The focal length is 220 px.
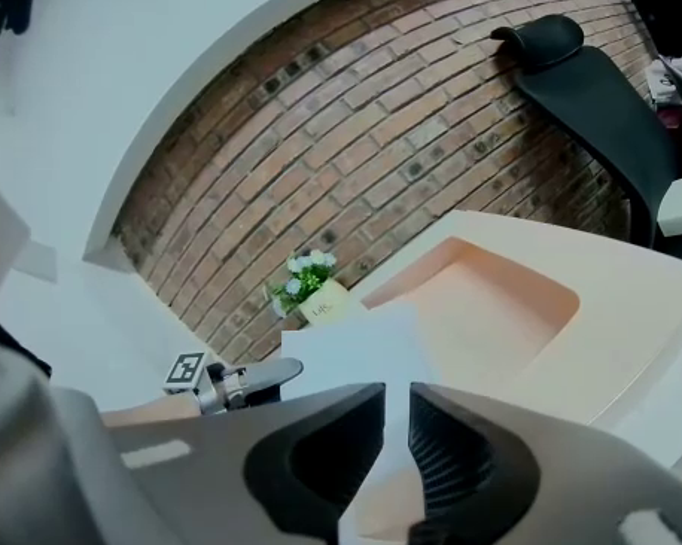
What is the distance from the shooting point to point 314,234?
2.001 feet

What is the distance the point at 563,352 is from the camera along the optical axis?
7.4cm

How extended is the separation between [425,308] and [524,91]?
508 millimetres

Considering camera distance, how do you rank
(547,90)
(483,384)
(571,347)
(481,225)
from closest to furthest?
(571,347) < (483,384) < (481,225) < (547,90)

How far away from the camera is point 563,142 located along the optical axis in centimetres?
42.9

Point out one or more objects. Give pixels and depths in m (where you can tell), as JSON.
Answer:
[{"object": "paper", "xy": [350, 344]}, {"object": "tray", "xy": [493, 307], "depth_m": 0.203}]

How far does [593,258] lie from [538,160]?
2.137 feet

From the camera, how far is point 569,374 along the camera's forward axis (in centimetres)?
6.5

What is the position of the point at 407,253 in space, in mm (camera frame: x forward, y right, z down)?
(541, 163, -47)

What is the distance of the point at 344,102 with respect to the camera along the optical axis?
498 mm

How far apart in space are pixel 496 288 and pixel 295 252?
1.693 ft

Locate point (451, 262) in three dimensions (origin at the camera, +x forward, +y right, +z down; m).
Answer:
(0.334, 0.179, -0.016)

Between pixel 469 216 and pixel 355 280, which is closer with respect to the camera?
pixel 469 216

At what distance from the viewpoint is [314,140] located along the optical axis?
535 mm

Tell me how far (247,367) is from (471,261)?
1.146 ft

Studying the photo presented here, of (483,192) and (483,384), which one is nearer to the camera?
(483,384)

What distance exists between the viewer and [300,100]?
1.661ft

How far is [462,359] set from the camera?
0.19 meters
